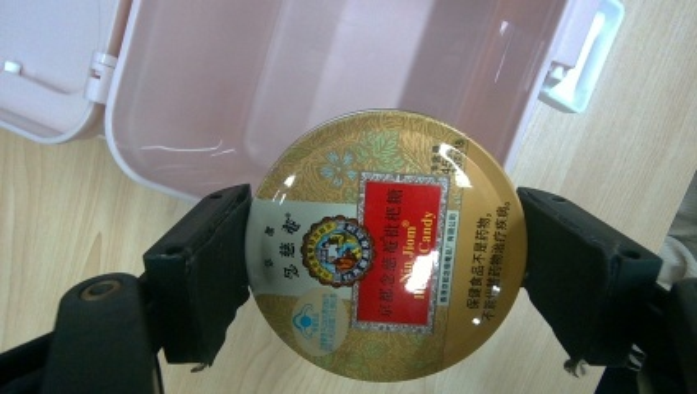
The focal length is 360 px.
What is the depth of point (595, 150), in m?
0.245
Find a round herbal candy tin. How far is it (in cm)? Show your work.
Pixel: (385, 227)
Opposite edges: (247, 245), (525, 245)
Size in pixels = 525 - 247 = 278 px
True size ~ 6.8 cm
Depth = focal length * true size / size in pixels = 360 * 6.8 / 278 = 8.8 cm
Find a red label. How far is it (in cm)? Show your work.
Pixel: (400, 204)
Opposite edges: (394, 323), (404, 184)
Size in pixels = sqrt((404 - 394)**2 + (323 - 184)**2) = 139 px
True size ~ 3.5 cm
Depth = focal length * true size / size in pixels = 360 * 3.5 / 139 = 9.1 cm
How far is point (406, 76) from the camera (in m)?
0.248
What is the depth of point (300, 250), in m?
0.087
